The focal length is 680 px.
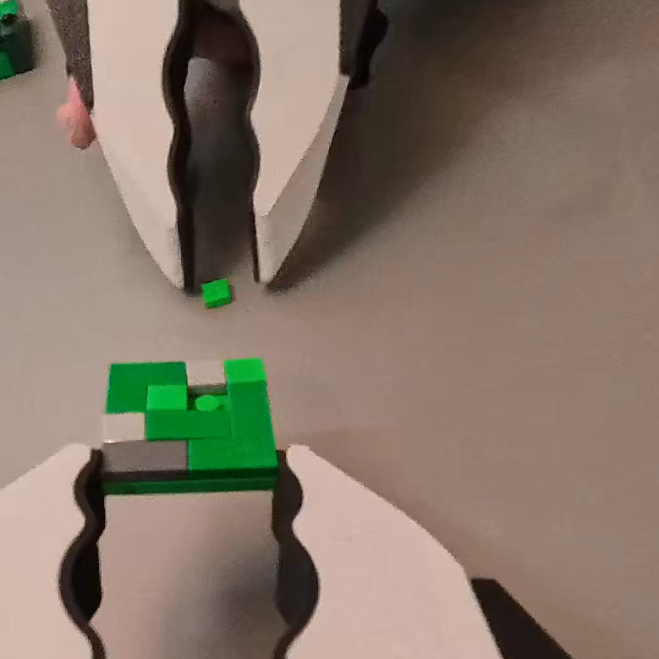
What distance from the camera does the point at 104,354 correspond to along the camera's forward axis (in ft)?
0.682

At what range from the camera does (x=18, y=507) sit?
0.096 metres

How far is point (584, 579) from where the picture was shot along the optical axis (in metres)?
0.156

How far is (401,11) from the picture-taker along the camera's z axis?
1.047ft

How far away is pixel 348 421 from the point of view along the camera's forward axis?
187mm

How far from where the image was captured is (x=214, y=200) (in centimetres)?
25.4

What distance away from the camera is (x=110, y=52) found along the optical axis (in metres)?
0.208

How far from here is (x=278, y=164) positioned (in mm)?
207
